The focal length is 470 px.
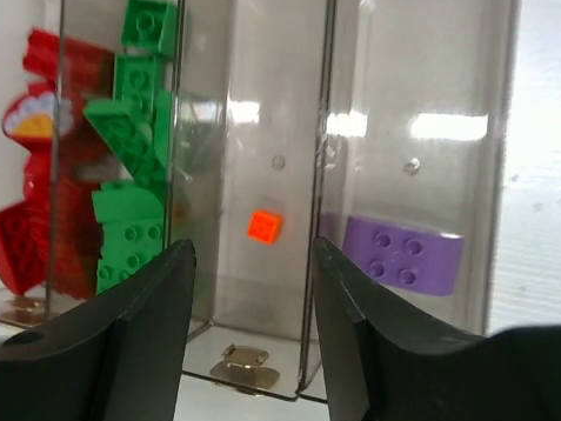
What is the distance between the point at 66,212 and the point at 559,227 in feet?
0.915

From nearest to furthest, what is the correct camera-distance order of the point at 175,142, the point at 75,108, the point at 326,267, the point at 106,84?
1. the point at 326,267
2. the point at 175,142
3. the point at 75,108
4. the point at 106,84

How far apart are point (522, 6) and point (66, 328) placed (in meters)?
0.260

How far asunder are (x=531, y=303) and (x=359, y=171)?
114mm

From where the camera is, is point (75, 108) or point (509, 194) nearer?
point (509, 194)

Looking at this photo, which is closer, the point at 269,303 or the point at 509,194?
the point at 509,194

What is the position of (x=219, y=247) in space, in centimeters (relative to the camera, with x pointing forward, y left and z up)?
(30.1, 3.9, -2.4)

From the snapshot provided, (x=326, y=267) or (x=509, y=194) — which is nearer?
(x=326, y=267)

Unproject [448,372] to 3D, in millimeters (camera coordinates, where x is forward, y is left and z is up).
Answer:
(45, -16, -15)

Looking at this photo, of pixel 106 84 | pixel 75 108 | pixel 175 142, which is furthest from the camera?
pixel 106 84

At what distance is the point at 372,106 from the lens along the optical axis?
0.869 ft

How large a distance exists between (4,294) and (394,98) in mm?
310

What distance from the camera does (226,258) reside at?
300 mm

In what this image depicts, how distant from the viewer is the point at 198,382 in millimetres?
314

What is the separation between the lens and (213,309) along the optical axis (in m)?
0.305

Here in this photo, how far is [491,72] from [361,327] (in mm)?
213

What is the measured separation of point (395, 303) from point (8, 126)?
294 mm

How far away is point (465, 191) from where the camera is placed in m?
0.254

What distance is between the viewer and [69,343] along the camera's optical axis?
0.228 feet

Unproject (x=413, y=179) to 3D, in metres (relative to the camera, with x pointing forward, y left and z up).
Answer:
(0.261, -0.074, 0.018)

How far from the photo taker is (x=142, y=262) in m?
0.268

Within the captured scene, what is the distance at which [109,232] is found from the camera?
0.934 ft

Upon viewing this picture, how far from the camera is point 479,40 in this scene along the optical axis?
24.5 centimetres
